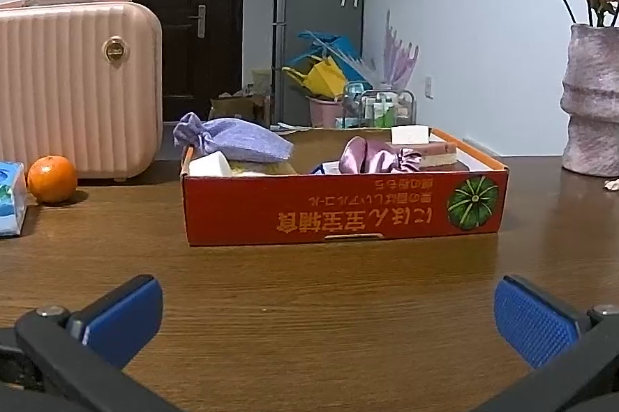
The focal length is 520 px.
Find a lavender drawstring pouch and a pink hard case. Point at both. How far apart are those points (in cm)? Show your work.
Lavender drawstring pouch: pixel (232, 136), depth: about 55.3 cm
Pink hard case: pixel (54, 96), depth: about 60.5 cm
Difference across the image: about 25.8 cm
Depth difference = 60.5 - 55.3 = 5.2 cm
Straight-line distance = sqrt(difference across the image^2 + depth difference^2) = sqrt(25.8^2 + 5.2^2) = 26.3 cm
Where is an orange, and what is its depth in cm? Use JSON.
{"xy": [51, 178], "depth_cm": 55.8}
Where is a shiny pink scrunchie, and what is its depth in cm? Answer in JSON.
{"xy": [375, 158], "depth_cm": 51.9}
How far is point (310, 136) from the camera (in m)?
0.709
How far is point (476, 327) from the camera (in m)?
0.362
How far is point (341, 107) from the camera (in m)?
2.705
